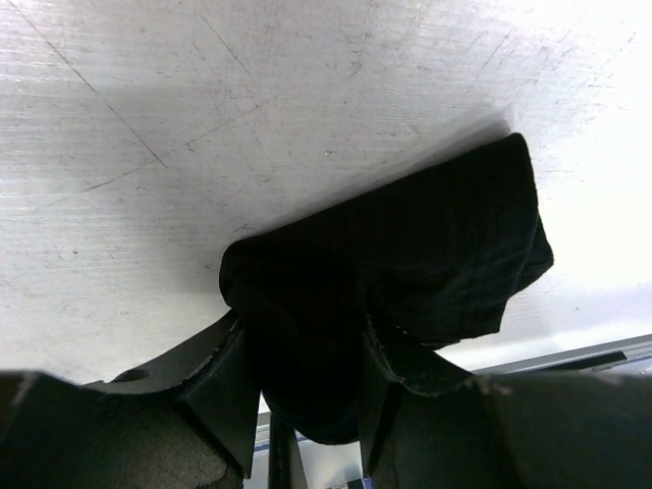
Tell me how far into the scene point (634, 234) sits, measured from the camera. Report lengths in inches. Around 7.8 in
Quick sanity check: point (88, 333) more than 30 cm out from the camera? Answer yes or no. No
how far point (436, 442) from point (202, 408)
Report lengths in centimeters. Around 4.1 cm
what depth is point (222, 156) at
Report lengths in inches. Around 3.8 in
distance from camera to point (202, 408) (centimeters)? Around 7.0 cm
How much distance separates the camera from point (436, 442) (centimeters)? Around 5.0 cm
